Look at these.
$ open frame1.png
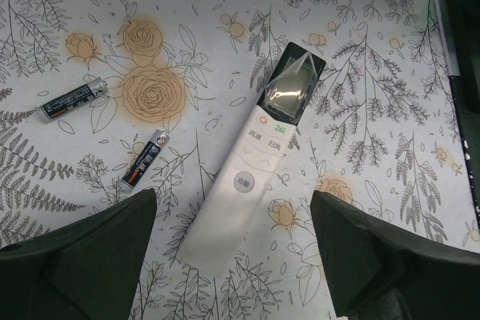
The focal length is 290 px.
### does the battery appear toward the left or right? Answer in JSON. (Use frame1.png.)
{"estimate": "left"}

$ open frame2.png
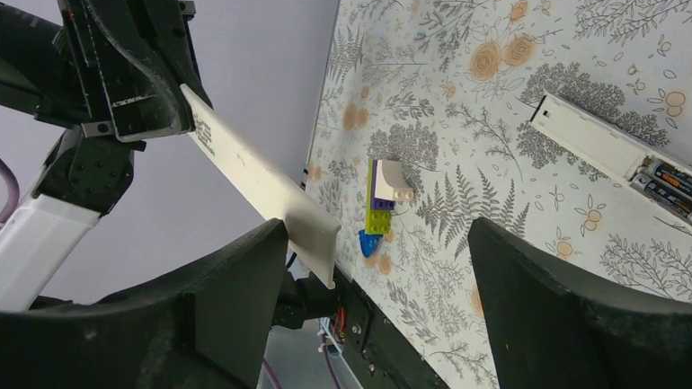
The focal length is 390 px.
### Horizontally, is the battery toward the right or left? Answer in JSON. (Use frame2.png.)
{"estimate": "right"}

